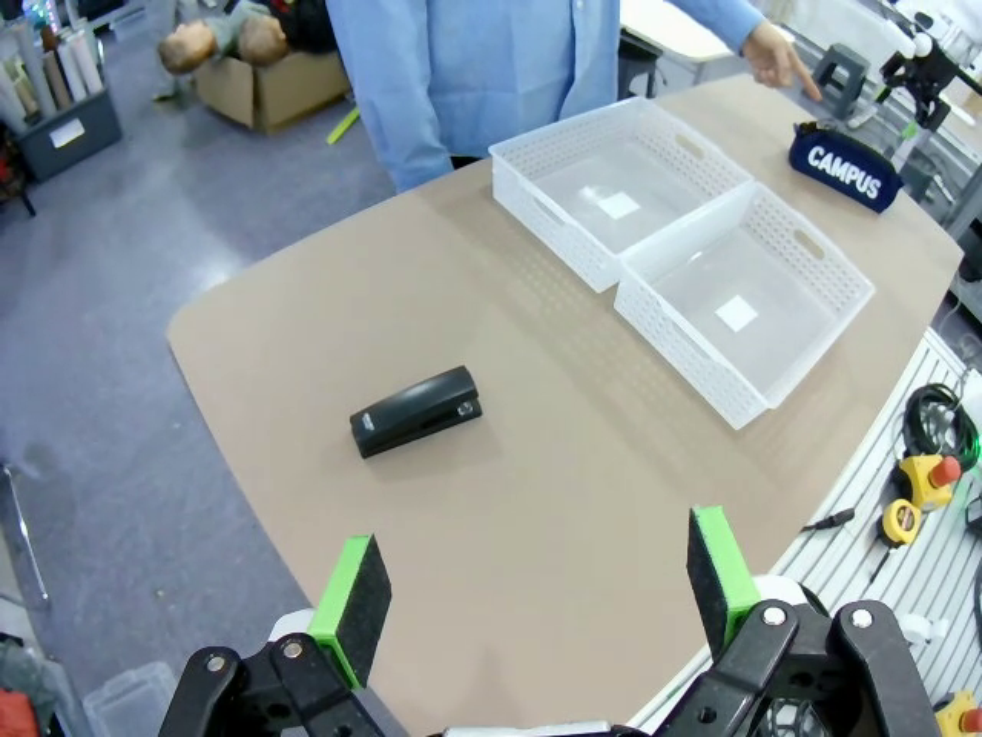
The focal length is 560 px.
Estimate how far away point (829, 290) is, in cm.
63.3
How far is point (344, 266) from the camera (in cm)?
60.5
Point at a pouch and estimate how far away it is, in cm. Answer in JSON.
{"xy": [846, 168], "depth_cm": 77.6}
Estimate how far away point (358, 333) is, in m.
0.562
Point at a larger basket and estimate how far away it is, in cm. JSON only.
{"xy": [748, 301], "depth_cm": 63.8}
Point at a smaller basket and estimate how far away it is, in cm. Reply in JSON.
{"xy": [608, 194], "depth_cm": 70.7}
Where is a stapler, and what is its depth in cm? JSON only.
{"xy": [416, 412], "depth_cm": 47.6}
